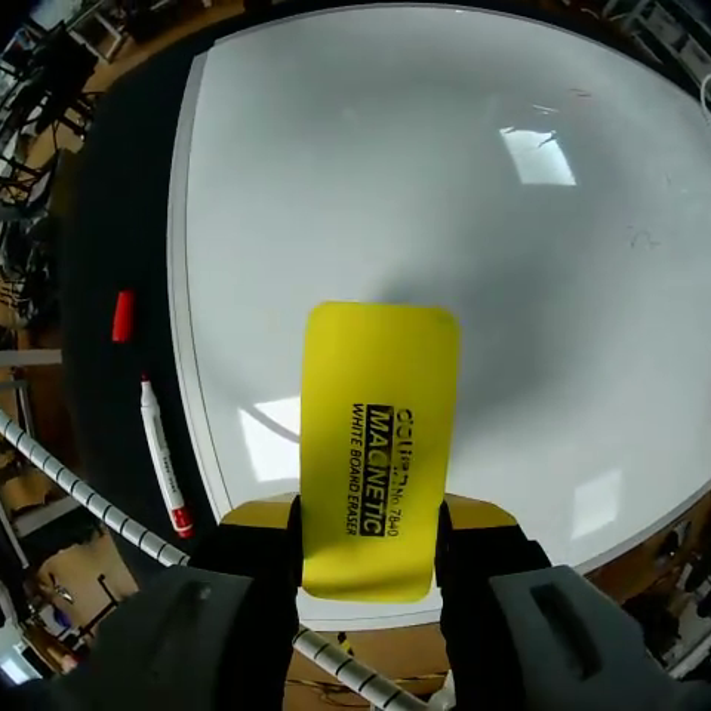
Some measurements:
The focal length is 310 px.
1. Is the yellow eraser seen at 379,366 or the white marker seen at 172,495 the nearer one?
The yellow eraser
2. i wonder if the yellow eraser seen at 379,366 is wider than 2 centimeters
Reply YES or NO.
YES
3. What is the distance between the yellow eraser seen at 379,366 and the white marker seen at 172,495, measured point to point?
20.1 centimeters
